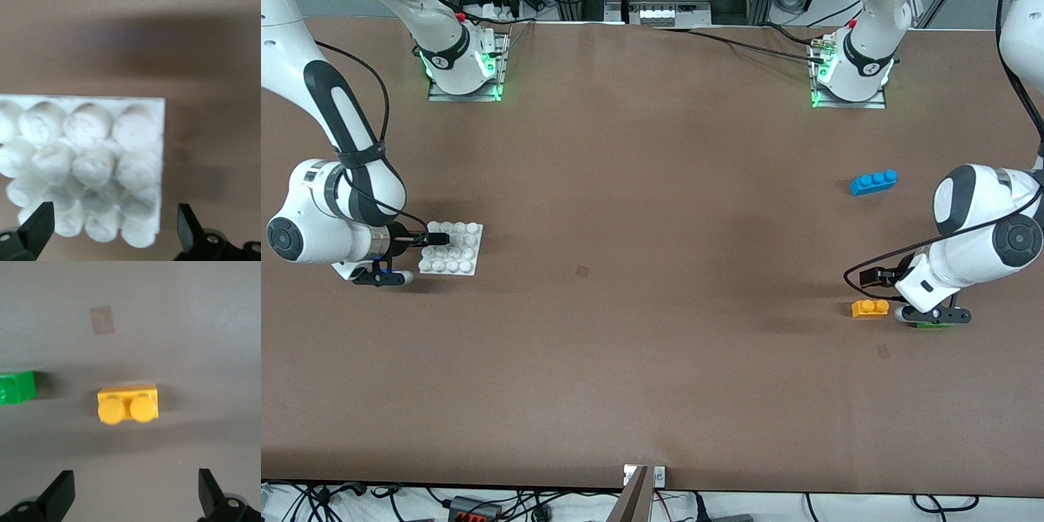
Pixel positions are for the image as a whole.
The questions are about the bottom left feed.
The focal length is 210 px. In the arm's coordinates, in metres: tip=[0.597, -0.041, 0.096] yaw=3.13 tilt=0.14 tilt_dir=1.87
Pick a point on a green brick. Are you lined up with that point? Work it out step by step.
Green brick: at (4, 389)
Spot straight below the gripper: (138, 425)
Offset right in the image ~ -0.124 m
Offset up in the image ~ 0.061 m
Image right, in the arm's axes = (cos(yaw), sin(yaw)) = (cos(3.13), sin(3.13)) = (-1.000, 0.012)
Image up, in the arm's axes = (-sin(yaw), cos(yaw)) = (-0.012, -1.000)
Move = offset right * image right + offset up * image up = -0.124 * (-1.000, 0.012) + 0.061 * (-0.012, -1.000) = (0.123, -0.062) m
Goal = tip + move = (0.597, -0.041) + (0.123, -0.062) = (0.720, -0.103) m
Length of the move = sqrt(0.123**2 + (-0.062)**2) = 0.138 m
Lined up (within 0.02 m)? 0.138 >= 0.02, so no
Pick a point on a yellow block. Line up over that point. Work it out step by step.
Yellow block: at (128, 404)
Spot straight below the gripper: (138, 425)
Offset right in the image ~ -0.009 m
Offset up in the image ~ 0.038 m
Image right, in the arm's axes = (cos(yaw), sin(yaw)) = (cos(3.13), sin(3.13)) = (-1.000, 0.012)
Image up, in the arm's axes = (-sin(yaw), cos(yaw)) = (-0.012, -1.000)
Move = offset right * image right + offset up * image up = -0.009 * (-1.000, 0.012) + 0.038 * (-0.012, -1.000) = (0.009, -0.038) m
Goal = tip + move = (0.597, -0.041) + (0.009, -0.038) = (0.606, -0.079) m
Length of the move = sqrt(0.009**2 + (-0.038)**2) = 0.039 m
Lined up already (within 0.02 m)? 0.039 >= 0.02, so no
